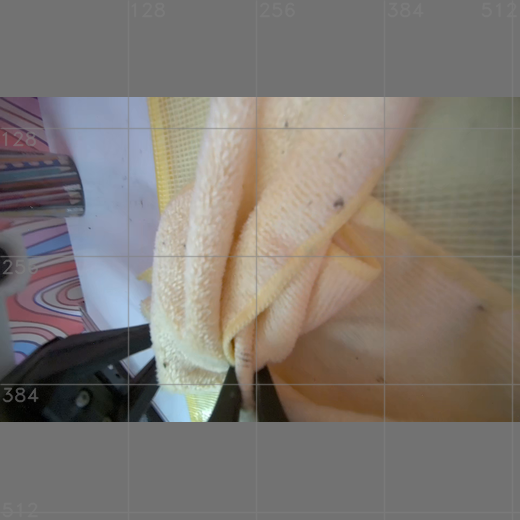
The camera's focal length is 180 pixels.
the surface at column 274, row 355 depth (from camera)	0.080 m
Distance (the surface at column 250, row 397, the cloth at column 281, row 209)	0.067 m
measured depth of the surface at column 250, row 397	0.070 m
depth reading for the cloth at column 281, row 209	0.057 m
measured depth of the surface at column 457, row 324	0.063 m
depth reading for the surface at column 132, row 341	0.122 m
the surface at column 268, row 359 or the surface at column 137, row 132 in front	the surface at column 268, row 359
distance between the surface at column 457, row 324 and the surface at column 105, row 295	0.420 m
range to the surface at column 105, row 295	0.320 m
